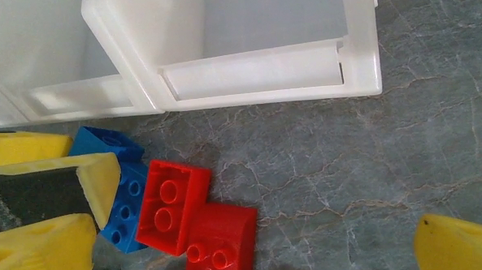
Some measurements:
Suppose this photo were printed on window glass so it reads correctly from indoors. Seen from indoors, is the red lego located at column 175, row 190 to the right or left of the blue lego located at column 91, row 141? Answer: right
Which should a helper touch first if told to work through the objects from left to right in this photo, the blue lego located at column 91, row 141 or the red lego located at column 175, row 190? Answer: the blue lego
